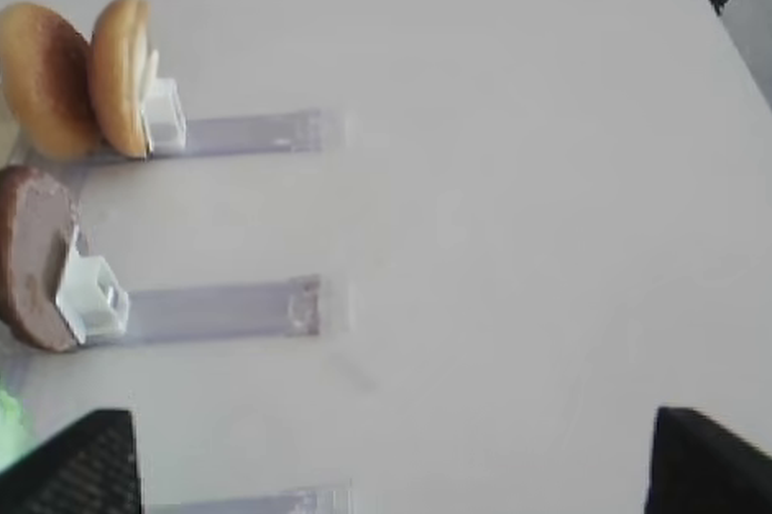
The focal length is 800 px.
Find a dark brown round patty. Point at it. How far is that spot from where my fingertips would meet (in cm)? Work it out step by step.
Where the fingertips would meet: pixel (392, 458), depth ≈ 12.2 cm
Dark brown round patty: pixel (32, 212), depth ≈ 36.6 cm
Ahead = object depth - fingertip depth = 36.6 - 12.2 = 24.4 cm
Right of the fingertips ≈ -16.5 cm
Down from the fingertips ≈ -6.2 cm
Straight-line distance = √(ahead² + right² + down²) = √(24.4² + (-16.5)² + (-6.2)²) = 30.1 cm
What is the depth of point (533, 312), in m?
0.418
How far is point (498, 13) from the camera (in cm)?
60.4
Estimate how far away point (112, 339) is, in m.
0.414
